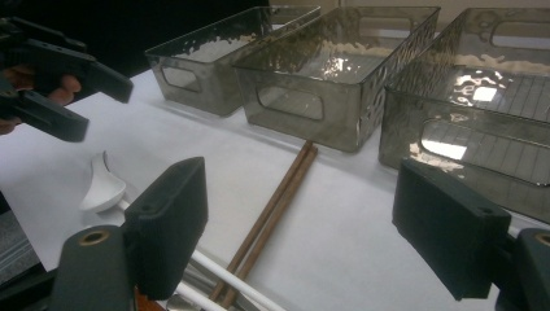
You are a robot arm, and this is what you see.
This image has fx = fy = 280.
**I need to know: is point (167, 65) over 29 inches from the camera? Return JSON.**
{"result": false}

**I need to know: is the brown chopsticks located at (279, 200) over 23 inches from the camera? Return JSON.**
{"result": false}

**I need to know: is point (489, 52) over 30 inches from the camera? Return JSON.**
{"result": false}

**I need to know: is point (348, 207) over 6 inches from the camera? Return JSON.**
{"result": true}

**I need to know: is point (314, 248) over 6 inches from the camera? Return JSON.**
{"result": true}

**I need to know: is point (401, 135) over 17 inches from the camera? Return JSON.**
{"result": false}

